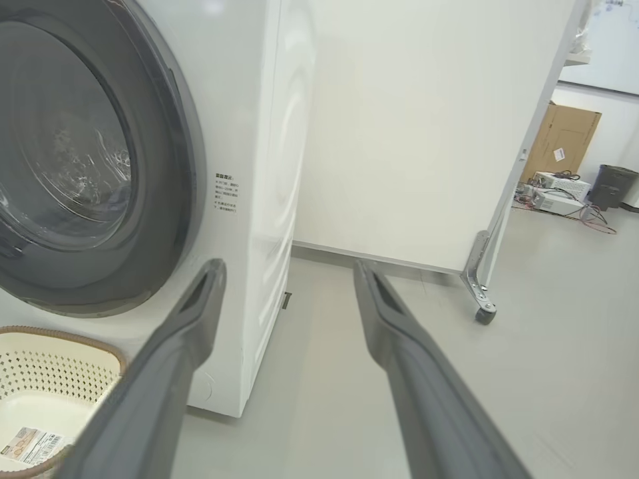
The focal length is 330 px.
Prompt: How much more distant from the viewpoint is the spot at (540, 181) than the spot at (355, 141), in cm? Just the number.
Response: 198.5

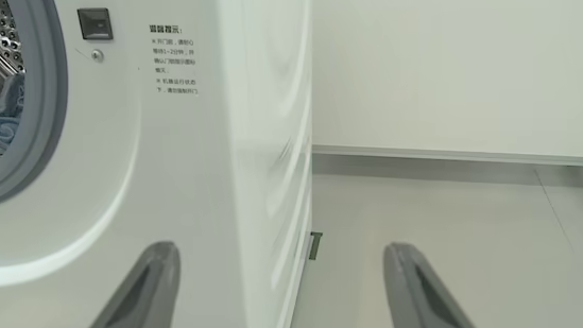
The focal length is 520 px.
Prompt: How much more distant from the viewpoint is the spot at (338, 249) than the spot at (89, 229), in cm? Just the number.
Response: 50.3

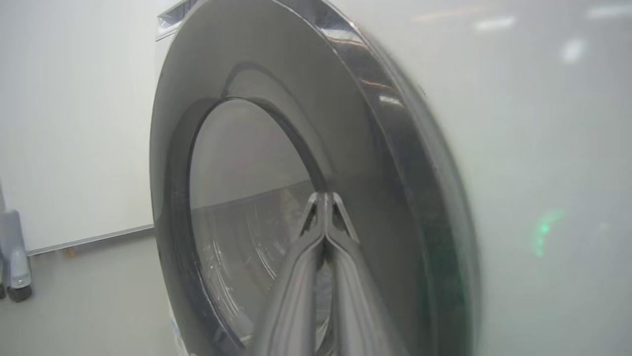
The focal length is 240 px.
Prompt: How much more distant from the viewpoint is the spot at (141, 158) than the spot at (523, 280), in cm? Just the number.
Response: 94.3

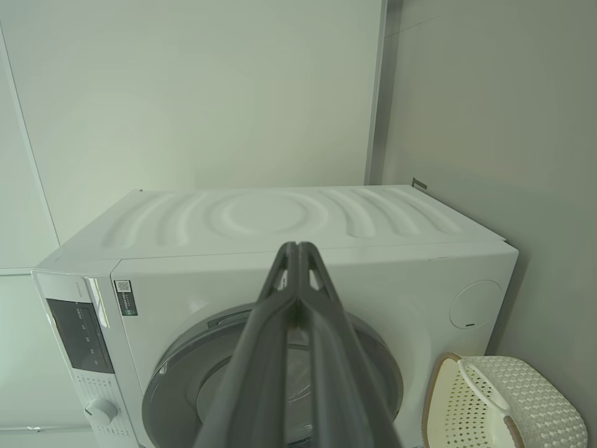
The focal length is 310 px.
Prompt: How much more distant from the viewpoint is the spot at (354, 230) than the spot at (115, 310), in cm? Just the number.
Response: 18.6

